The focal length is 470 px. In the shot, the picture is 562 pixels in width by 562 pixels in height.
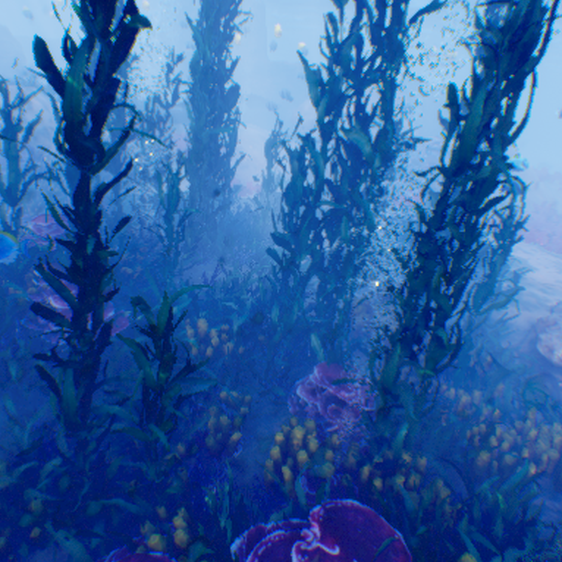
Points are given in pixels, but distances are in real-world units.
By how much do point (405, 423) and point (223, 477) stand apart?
8.18ft

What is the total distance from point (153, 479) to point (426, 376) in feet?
11.3

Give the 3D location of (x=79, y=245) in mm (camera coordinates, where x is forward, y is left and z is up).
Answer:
(4489, 2002, 359)

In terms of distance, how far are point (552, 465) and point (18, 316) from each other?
8834 millimetres

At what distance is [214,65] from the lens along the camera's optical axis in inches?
379

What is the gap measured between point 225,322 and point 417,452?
399 cm

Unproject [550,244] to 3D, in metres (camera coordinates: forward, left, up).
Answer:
(19.79, -10.78, 1.57)

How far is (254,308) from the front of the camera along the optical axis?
9.20m

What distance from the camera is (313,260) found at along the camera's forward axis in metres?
8.58

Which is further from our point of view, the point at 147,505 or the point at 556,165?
the point at 556,165

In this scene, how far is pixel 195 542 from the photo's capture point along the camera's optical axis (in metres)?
5.45

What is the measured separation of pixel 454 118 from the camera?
14.8ft

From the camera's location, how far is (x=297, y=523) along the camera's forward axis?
16.4 feet

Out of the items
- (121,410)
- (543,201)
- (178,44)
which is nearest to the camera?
(121,410)

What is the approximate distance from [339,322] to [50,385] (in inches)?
183

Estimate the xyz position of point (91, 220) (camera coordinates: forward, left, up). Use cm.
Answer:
(413, 174, 56)

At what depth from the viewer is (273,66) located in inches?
1472

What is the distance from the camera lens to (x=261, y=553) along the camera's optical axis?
4362mm

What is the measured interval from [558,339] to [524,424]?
11.4ft

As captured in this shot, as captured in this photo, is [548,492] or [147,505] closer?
[147,505]

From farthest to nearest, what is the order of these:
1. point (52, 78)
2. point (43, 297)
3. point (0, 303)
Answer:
point (43, 297) → point (0, 303) → point (52, 78)

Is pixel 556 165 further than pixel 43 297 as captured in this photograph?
Yes

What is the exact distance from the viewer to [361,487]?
6331 millimetres
